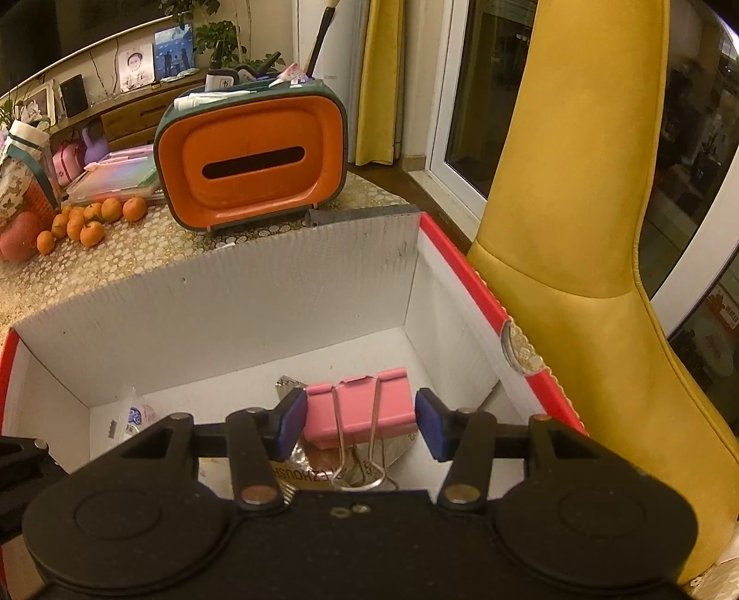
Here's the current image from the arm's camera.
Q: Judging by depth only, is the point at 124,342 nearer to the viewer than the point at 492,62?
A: yep
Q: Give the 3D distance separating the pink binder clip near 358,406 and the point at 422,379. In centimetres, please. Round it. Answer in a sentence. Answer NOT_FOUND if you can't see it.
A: A straight line from the pink binder clip near 358,406 to the point at 422,379 would be 13 centimetres long.
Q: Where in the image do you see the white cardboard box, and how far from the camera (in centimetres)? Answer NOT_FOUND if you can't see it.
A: 259,296, 20 centimetres
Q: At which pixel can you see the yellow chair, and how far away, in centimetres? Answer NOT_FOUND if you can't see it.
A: 578,194, 24 centimetres
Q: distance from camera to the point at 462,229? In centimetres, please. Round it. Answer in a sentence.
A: The camera sees the point at 462,229 at a depth of 121 centimetres.
